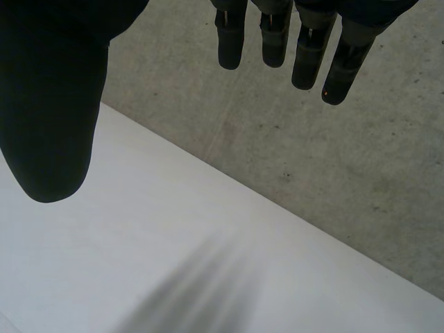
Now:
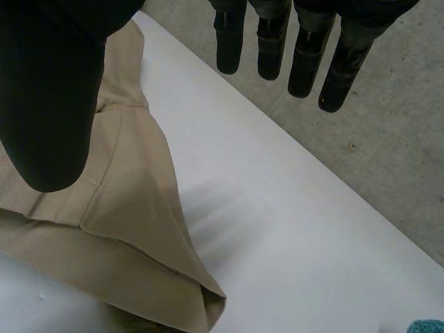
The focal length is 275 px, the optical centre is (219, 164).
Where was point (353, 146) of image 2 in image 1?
[288, 175]
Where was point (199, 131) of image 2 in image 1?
[129, 197]
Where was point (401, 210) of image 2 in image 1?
[345, 226]
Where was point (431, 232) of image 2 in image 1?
[375, 241]
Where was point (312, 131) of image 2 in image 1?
[248, 168]
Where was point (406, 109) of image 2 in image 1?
[323, 134]
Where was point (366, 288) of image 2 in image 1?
[325, 322]
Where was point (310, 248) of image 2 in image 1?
[262, 297]
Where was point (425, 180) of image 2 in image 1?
[356, 194]
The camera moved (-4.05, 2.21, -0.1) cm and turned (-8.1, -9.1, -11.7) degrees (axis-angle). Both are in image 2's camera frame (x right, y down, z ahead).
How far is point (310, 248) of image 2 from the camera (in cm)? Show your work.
In image 1: (262, 297)
Lens distortion: small
Without the rotation = (262, 297) rotated by (8.1, 9.1, 11.7) degrees = (280, 265)
Disparity in x = 280 - 310 = -30 px
Pixels from centre = 280 - 219 = 61 px
Depth = (focal length * move right - pixels from centre * move ahead) / disparity = (275 * (-4.05) - 61 * (-0.1)) / (-30) = (-1113.75 - (-6.1)) / (-30) = -1107.65 / (-30) = 36.9 cm
